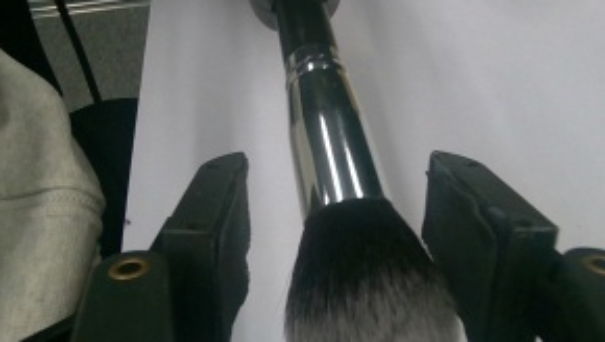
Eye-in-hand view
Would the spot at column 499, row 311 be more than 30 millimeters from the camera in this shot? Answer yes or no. yes
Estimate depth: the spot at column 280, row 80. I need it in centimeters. 25.4 centimeters
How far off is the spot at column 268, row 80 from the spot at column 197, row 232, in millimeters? 191 millimeters
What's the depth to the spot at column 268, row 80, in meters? 0.255 meters
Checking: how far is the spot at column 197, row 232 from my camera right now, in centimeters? 7.3 centimeters
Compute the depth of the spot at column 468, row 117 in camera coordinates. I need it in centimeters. 23.5 centimeters
